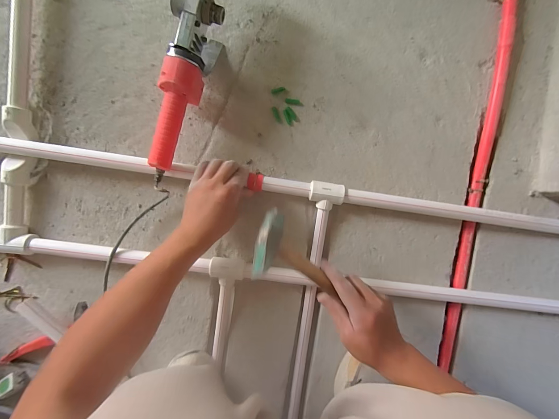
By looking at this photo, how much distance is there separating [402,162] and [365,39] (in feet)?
0.757

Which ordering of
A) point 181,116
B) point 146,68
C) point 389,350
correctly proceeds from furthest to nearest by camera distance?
point 146,68
point 181,116
point 389,350

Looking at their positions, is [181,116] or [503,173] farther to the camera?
[503,173]

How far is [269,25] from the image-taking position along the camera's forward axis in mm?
477

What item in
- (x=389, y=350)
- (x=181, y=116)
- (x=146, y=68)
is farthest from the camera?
(x=146, y=68)

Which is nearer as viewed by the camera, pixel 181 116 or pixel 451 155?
pixel 181 116

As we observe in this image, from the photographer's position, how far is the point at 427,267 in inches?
20.41

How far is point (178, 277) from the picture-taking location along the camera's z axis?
38.8 centimetres

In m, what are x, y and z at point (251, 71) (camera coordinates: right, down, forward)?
(-0.050, -0.244, 0.479)

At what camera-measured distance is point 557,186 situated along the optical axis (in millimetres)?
471

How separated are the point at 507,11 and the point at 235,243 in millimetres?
633

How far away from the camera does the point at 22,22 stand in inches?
17.36

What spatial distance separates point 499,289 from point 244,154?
558 mm

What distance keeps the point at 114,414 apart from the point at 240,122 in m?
0.432

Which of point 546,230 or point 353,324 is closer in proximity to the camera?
point 353,324

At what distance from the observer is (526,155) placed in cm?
50.5

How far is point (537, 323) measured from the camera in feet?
1.746

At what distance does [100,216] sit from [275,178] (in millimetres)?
324

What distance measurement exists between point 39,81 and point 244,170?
0.393 metres

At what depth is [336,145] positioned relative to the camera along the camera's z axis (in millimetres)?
495

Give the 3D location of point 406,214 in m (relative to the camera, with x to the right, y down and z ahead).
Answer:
(0.240, 0.009, 0.510)

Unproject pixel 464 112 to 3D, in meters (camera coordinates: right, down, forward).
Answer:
(0.344, -0.180, 0.502)

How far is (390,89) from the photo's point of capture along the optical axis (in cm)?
49.4
